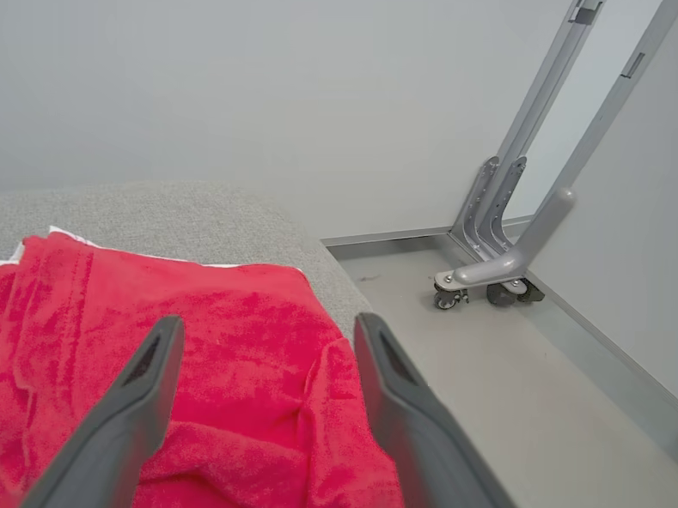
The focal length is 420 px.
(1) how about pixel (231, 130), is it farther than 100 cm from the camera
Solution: no
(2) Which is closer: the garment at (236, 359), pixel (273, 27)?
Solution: garment at (236, 359)
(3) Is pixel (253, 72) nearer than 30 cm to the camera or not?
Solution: no
